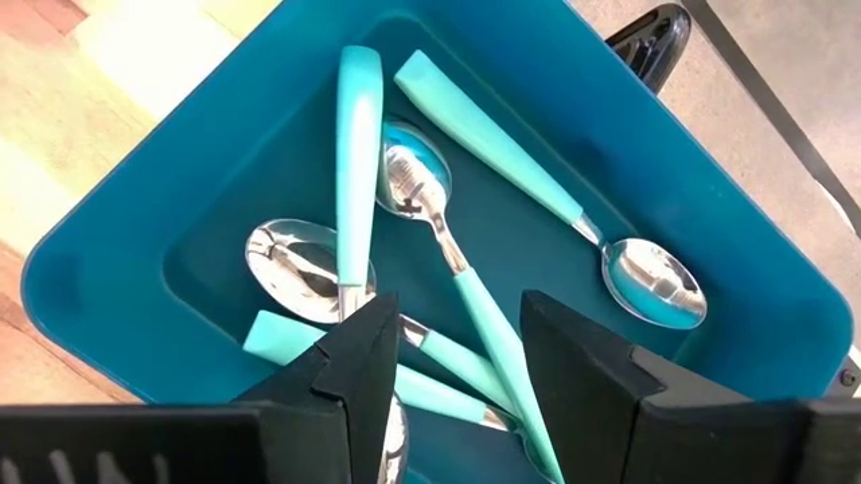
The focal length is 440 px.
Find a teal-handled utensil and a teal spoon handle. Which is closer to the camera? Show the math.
Teal-handled utensil: at (653, 287), depth ≈ 21.8 cm
Teal spoon handle: at (423, 81), depth ≈ 19.0 cm
Depths: 19.0 < 21.8
Closer to the camera: teal spoon handle
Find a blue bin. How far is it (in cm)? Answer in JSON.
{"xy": [144, 296], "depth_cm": 17.2}
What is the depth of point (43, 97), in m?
0.17
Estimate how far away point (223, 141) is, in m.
0.16
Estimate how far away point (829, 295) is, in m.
0.19
